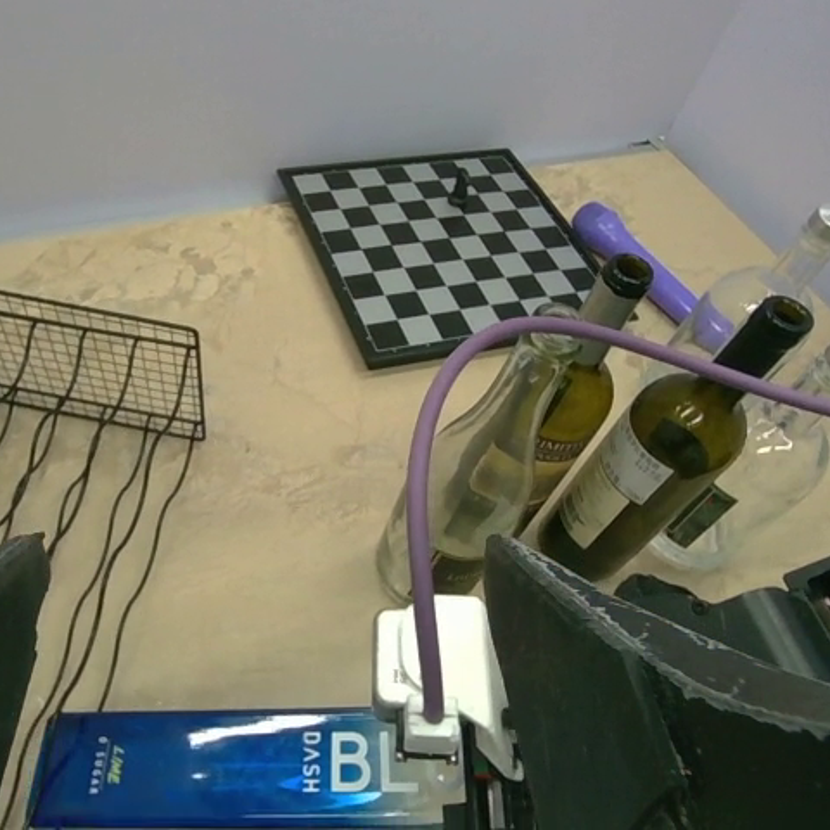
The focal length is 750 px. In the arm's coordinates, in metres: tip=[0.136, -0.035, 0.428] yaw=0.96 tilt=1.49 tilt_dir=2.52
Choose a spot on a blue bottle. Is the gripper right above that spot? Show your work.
Blue bottle: at (236, 770)
Spot straight below the gripper: (229, 805)
Offset right in the picture: about 0.003 m
Offset up in the picture: about 0.017 m
Picture right, in the arm's axes = (cos(yaw), sin(yaw)) = (cos(0.96), sin(0.96)) = (0.574, 0.819)
Picture up, in the arm's axes = (-sin(yaw), cos(yaw)) = (-0.819, 0.574)
Move = offset right * picture right + offset up * picture up = 0.003 * (0.574, 0.819) + 0.017 * (-0.819, 0.574) = (-0.012, 0.012) m
Goal = tip + move = (0.136, -0.035) + (-0.012, 0.012) = (0.124, -0.023) m
Distance to move = sqrt((-0.012)^2 + 0.012^2) = 0.017 m
Lined up (within 0.02 m)? 0.017 < 0.02, so yes
